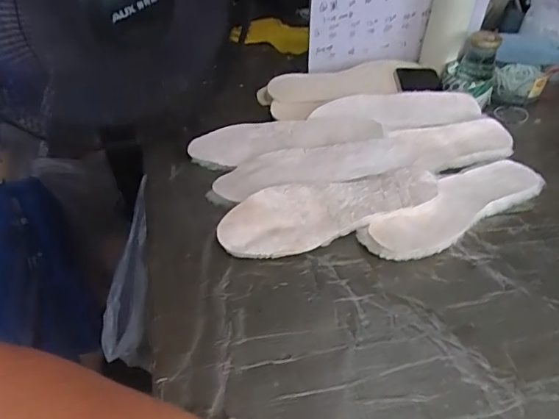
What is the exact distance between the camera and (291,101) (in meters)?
0.770

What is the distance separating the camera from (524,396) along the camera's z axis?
456mm

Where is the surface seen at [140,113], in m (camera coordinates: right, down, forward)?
(-0.225, -0.155, 0.795)

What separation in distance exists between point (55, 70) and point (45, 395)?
55.6 cm

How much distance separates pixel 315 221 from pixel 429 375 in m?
0.213

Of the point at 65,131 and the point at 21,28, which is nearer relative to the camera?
the point at 21,28

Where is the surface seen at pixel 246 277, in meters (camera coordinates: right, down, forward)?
(-0.037, 0.075, 0.545)

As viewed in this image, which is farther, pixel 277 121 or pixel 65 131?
pixel 65 131

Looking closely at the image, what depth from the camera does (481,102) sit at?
814mm

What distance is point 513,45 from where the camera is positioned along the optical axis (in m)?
0.862

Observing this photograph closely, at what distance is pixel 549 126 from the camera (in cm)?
80.3

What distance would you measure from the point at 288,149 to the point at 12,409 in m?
0.497

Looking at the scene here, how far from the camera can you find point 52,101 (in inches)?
30.62

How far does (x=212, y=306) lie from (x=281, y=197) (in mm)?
167

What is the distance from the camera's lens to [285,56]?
93.8 cm

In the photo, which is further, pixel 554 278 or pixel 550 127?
pixel 550 127

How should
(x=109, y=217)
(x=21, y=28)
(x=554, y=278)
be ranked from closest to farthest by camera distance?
1. (x=554, y=278)
2. (x=21, y=28)
3. (x=109, y=217)

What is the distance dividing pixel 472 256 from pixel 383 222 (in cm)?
11.1

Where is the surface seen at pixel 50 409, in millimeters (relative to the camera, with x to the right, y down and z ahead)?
(-122, 107, 263)

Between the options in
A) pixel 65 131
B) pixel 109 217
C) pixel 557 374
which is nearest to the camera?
pixel 557 374

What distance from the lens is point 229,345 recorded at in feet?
1.584

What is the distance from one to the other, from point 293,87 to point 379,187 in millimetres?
258

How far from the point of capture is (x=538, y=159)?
2.418 ft
